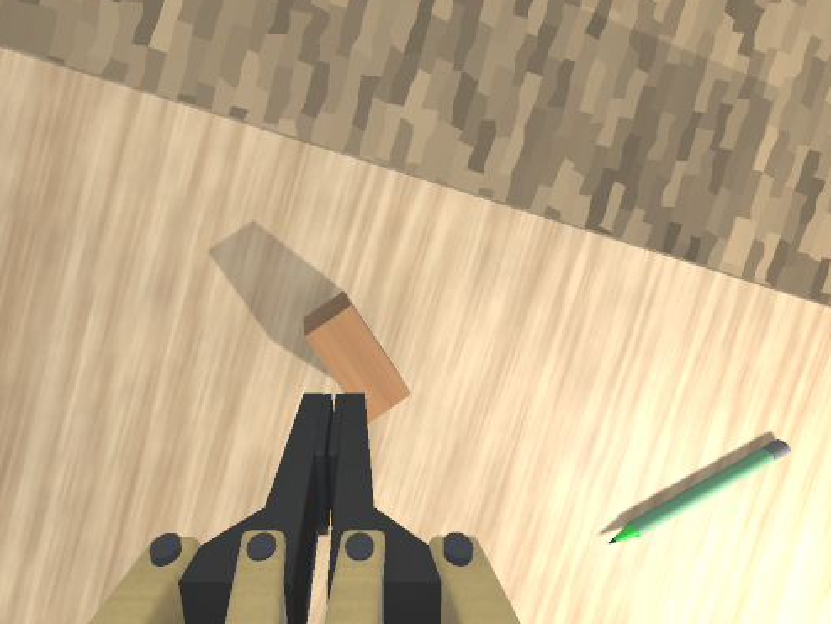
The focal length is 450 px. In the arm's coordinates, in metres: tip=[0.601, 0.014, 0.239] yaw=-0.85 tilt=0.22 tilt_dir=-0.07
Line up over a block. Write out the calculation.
Block: at (354, 355)
Going straight down, the gripper lands at: (314, 303)
Error right in the picture ≈ 0.018 m
Error up in the picture ≈ -0.020 m
Picture right, in the arm's axes = (cos(yaw), sin(yaw)) = (cos(-0.85), sin(-0.85)) = (0.660, -0.751)
Picture up, in the arm's axes = (-sin(yaw), cos(yaw)) = (0.751, 0.660)
Move = error right × picture right + error up × picture up = 0.018 × (0.660, -0.751) + (-0.020) × (0.751, 0.660) = (-0.003, -0.027) m
Goal = tip + move = (0.601, 0.014) + (-0.003, -0.027) = (0.598, -0.013) m
Length of the move = √((-0.003)² + (-0.027)²) = 0.027 m
Lined up already (within 0.02 m)? 0.027 ≥ 0.02, so no
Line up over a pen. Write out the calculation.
Pen: at (702, 490)
Going straight down, the gripper lands at: (314, 303)
Error right in the picture ≈ 0.264 m
Error up in the picture ≈ -0.143 m
Picture right, in the arm's axes = (cos(yaw), sin(yaw)) = (cos(-0.85), sin(-0.85)) = (0.660, -0.751)
Picture up, in the arm's axes = (-sin(yaw), cos(yaw)) = (0.751, 0.660)
Move = error right × picture right + error up × picture up = 0.264 × (0.660, -0.751) + (-0.143) × (0.751, 0.660) = (0.067, -0.293) m
Goal = tip + move = (0.601, 0.014) + (0.067, -0.293) = (0.668, -0.279) m
Length of the move = √(0.067² + (-0.293)²) = 0.301 m
Lined up already (within 0.02 m)? 0.301 ≥ 0.02, so no
